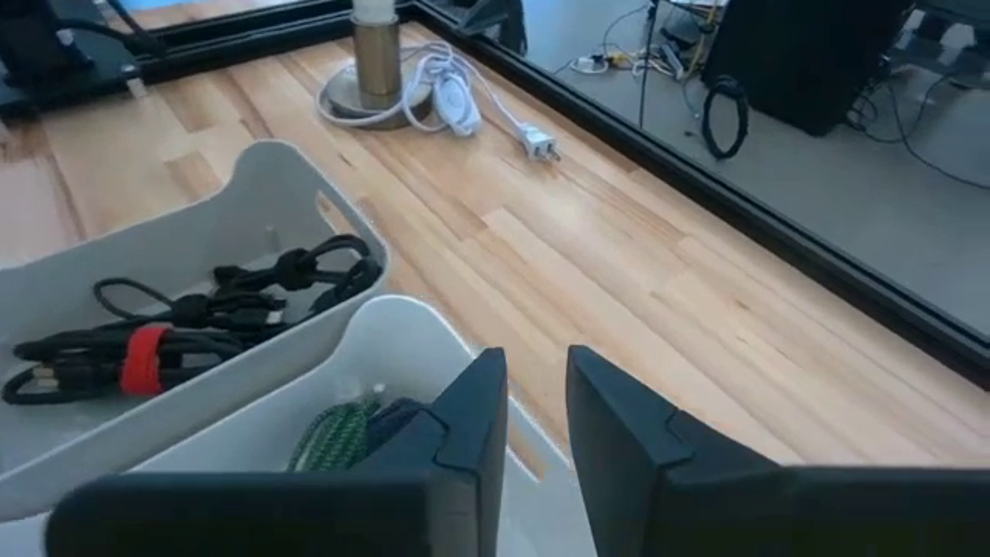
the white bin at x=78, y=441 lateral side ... left
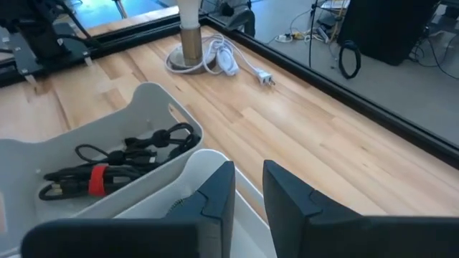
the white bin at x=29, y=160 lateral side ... left
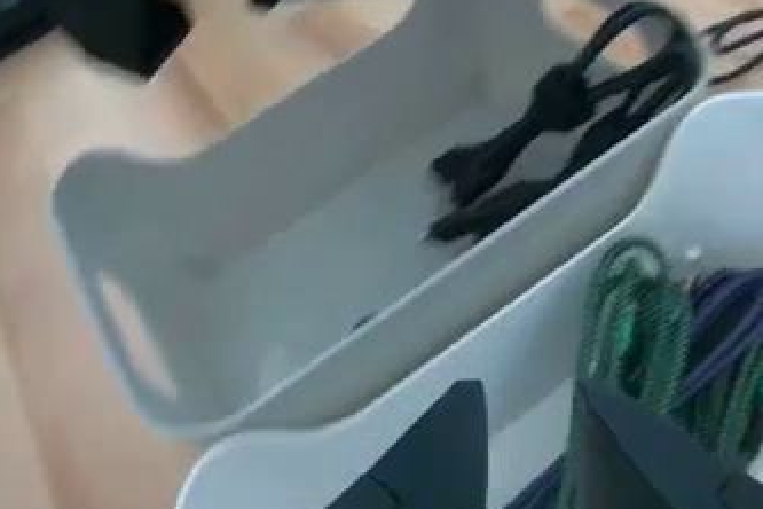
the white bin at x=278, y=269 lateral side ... left
